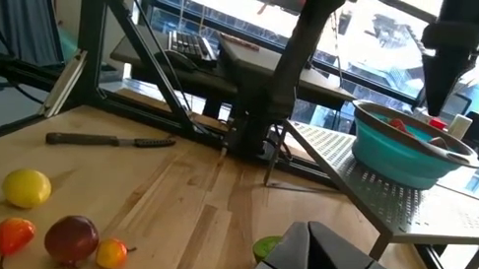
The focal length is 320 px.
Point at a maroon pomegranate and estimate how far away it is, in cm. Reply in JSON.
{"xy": [72, 240], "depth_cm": 30.6}
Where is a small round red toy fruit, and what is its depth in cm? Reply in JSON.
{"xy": [15, 231], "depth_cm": 30.7}
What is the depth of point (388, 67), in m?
3.23
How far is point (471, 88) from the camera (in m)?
3.28
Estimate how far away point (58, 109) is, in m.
0.59
